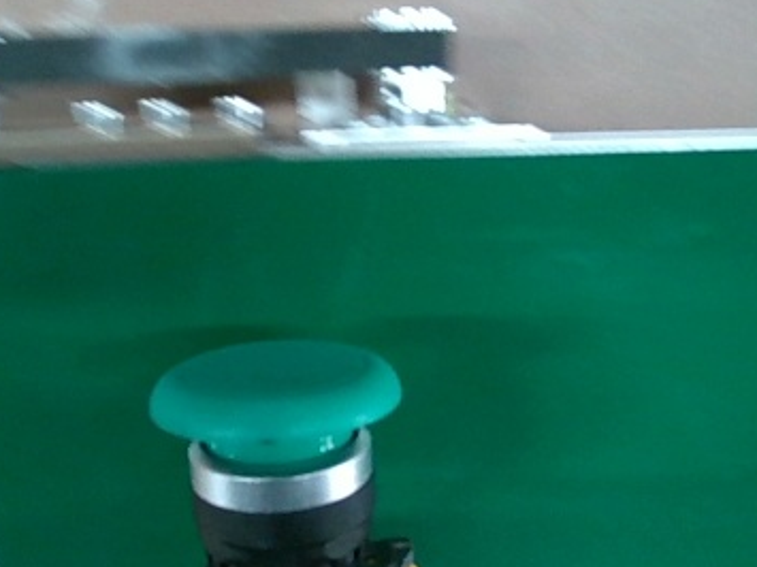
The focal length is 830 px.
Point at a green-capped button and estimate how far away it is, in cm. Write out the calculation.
Location: (276, 406)
Opposite edges: (150, 407), (395, 407)
Apparent size = 395 − 150 = 245 px
Physical size ≈ 4.0 cm
Depth = focal length × physical size ÷ apparent size = 830 × 4.0 ÷ 245 = 13.6 cm
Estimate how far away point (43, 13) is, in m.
0.22
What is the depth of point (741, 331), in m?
0.17
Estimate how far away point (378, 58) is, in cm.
18.7
